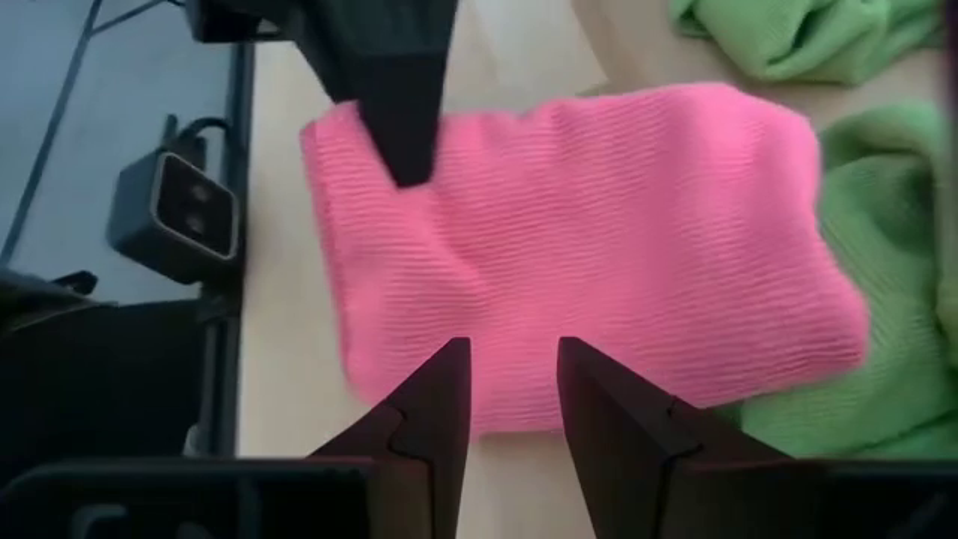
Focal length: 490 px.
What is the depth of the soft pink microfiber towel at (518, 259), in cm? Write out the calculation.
True size ≈ 12.8 cm
Opposite edges: (328, 280), (816, 228)
Apparent size = √((816 − 328)² + (280 − 228)²) = 491 px
Depth = focal length × true size ÷ apparent size = 490 × 12.8 ÷ 491 = 12.8 cm
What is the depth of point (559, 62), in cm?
23.4
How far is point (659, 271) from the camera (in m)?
0.12
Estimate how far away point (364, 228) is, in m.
0.14
